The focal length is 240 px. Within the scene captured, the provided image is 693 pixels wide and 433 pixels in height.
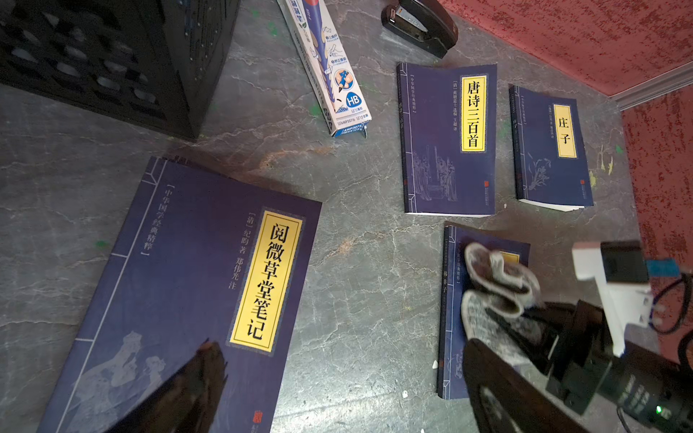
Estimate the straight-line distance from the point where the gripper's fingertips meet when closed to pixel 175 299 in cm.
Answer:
13.6

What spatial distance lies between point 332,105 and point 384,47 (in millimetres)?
132

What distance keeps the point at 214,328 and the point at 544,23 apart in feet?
2.108

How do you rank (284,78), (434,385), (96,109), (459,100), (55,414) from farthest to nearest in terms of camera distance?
1. (459,100)
2. (434,385)
3. (284,78)
4. (96,109)
5. (55,414)

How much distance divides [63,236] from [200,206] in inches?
3.83

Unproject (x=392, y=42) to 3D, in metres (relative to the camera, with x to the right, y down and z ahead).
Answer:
(0.066, -0.217, 0.327)

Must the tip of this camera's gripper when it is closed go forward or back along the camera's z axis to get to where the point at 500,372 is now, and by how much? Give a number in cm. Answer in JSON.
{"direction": "back", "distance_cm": 2.0}

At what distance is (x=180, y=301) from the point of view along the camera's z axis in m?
0.168

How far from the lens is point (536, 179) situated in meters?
0.392

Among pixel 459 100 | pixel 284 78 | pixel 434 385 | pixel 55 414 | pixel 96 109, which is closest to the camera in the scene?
pixel 55 414

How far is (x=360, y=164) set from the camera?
27.9 centimetres

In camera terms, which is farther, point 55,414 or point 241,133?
point 241,133

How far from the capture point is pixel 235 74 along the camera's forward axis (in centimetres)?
23.8

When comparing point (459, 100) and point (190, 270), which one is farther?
point (459, 100)

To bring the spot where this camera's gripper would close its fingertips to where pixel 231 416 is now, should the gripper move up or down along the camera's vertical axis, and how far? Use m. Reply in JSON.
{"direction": "down", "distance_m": 0.080}

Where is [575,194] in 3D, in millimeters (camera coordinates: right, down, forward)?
(379, -31, 398)

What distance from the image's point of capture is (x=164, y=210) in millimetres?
172

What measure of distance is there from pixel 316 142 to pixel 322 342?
0.190 metres

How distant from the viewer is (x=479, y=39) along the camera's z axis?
0.404 m

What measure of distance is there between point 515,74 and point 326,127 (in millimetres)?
393

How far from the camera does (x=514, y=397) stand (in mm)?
68

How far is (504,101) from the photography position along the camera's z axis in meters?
0.408

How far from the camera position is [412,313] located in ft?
0.920

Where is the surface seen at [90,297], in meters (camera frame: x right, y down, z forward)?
(-0.182, 0.056, 0.174)

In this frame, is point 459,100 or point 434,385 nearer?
point 434,385

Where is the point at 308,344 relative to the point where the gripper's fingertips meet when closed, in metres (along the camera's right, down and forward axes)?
(-0.033, 0.064, 0.135)

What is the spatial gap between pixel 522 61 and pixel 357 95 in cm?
38.8
